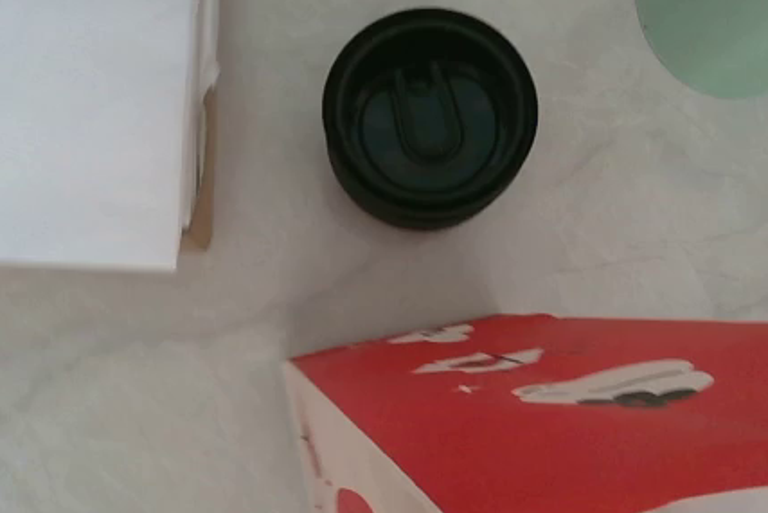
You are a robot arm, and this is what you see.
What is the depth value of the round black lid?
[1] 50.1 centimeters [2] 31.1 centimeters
[2] 31.1 centimeters

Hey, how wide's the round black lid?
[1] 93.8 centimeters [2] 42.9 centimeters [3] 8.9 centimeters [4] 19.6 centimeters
[3] 8.9 centimeters

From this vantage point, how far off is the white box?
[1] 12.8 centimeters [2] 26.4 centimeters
[2] 26.4 centimeters

